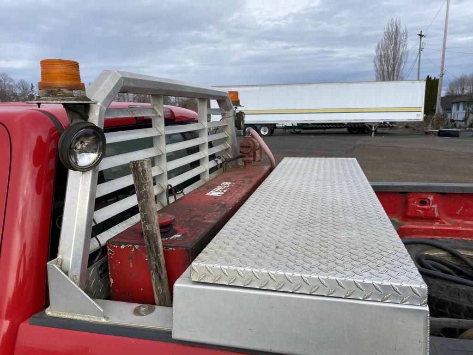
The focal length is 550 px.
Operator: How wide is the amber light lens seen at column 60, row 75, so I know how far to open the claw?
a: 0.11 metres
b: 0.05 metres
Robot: a: 0.11 metres
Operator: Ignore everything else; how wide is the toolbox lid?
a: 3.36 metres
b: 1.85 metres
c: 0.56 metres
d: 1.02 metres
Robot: c: 0.56 metres
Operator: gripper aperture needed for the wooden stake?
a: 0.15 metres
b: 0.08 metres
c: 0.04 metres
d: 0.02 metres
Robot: c: 0.04 metres
